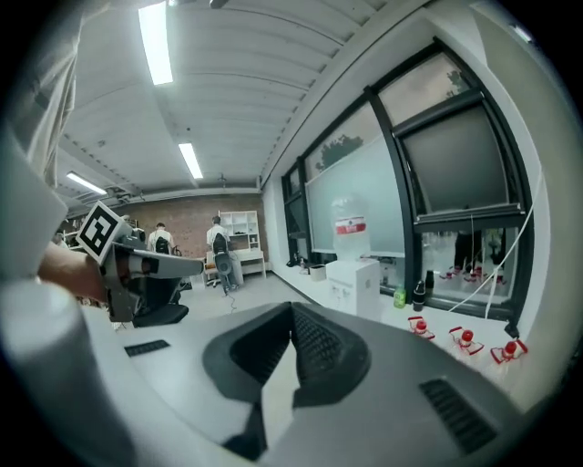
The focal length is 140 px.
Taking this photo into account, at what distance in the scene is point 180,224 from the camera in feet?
10.31

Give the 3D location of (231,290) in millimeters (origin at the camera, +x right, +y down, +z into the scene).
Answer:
(-1423, 1252, 2767)

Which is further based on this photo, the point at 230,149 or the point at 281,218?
the point at 281,218

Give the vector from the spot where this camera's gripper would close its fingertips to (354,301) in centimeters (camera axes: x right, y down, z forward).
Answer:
(39.1, 38.6, 69.9)

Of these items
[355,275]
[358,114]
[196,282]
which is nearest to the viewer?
[355,275]

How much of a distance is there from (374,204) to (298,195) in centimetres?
163.9

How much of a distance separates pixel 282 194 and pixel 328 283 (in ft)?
8.93

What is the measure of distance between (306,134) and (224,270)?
2.91 meters

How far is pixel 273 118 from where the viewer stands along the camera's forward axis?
1.75 meters

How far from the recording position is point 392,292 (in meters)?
1.16

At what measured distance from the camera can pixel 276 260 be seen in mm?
3483

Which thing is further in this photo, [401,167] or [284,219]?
[284,219]

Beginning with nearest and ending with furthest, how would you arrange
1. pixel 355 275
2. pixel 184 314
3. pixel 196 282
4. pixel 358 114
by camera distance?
1. pixel 355 275
2. pixel 184 314
3. pixel 358 114
4. pixel 196 282

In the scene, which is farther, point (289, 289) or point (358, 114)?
point (289, 289)

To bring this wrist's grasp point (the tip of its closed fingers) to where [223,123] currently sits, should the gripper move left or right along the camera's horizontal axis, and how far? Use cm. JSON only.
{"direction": "left", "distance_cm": 110.6}

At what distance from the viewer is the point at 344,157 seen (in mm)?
1582

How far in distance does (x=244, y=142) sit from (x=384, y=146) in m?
2.32

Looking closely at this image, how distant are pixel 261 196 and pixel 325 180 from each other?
261.4 cm

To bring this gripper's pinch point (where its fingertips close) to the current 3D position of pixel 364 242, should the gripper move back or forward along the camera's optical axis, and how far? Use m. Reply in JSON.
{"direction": "forward", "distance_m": 0.748}

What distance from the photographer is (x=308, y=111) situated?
1.46m

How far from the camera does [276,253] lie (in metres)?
3.42

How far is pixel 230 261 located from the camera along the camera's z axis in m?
2.64

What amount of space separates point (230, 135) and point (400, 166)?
250.7cm

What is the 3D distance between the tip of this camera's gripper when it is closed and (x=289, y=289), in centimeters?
280.2

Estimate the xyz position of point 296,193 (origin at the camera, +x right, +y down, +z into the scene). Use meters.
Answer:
(0.012, -0.822, 2.734)

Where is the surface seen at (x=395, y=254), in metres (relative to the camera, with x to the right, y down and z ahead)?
(0.967, 0.201, 1.155)

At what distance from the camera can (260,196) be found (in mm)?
4098
